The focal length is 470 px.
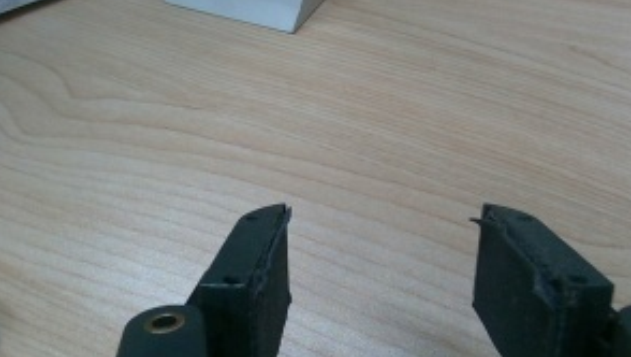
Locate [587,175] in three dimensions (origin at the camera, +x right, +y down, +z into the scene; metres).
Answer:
(0.093, -0.001, 0.154)

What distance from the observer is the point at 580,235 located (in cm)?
14.0

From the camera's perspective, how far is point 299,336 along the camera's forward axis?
131mm

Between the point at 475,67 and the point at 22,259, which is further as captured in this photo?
the point at 475,67

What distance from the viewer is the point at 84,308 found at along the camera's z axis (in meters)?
0.14

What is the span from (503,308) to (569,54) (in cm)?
15.4

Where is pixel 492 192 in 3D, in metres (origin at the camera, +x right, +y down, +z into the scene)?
(0.060, 0.005, 0.154)

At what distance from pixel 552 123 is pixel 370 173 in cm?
7.2

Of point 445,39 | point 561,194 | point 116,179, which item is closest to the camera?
point 561,194

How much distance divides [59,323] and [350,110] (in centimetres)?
12.4

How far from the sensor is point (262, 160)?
0.18 metres

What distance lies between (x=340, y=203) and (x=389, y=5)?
12.0cm

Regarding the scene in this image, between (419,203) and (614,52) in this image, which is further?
(614,52)

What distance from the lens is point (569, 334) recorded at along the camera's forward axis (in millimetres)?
65

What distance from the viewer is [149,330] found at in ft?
0.21

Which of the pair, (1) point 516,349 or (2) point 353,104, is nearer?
(1) point 516,349

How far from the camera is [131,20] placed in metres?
0.25

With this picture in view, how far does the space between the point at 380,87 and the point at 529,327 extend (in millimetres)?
136

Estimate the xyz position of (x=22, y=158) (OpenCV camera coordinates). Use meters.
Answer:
(-0.115, -0.008, 0.191)

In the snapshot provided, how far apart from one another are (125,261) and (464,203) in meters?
0.11

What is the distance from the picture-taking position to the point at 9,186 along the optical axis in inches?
7.16

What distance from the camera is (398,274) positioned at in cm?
14.0

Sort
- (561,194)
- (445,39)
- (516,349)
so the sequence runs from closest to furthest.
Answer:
1. (516,349)
2. (561,194)
3. (445,39)
